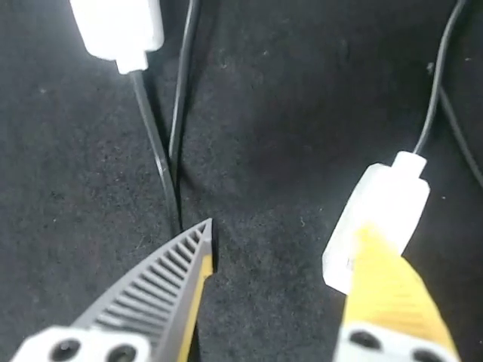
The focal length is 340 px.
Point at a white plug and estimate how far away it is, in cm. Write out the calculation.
Pixel: (119, 29)
Edges: (82, 36), (163, 36)
Size in the image = 163 − 82 = 81 px
Actual size ≈ 3.1 cm
Depth = focal length × actual size ÷ size in the image = 340 × 3.1 ÷ 81 = 13.0 cm
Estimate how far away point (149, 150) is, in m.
0.156
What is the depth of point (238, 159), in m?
0.151
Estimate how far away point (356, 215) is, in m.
0.131
